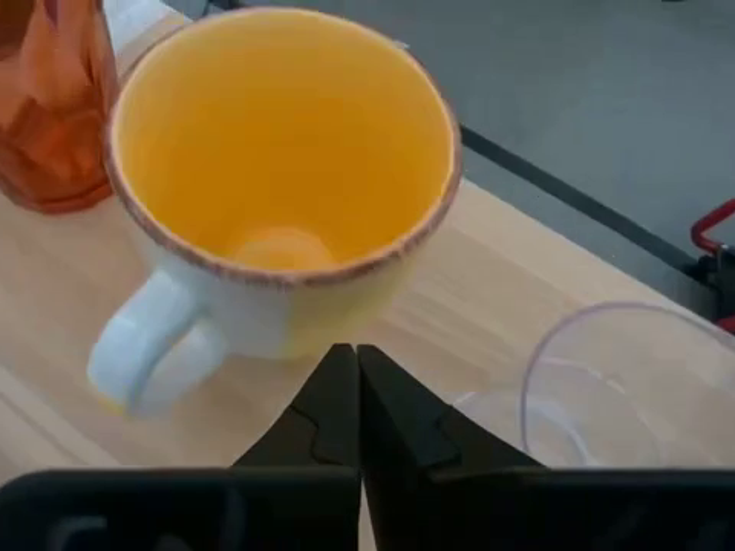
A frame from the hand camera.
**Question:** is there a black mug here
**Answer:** Nope.

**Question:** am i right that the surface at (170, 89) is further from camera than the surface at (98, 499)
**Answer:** Yep.

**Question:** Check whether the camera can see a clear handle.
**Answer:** Nope.

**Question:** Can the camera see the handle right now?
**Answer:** Yep.

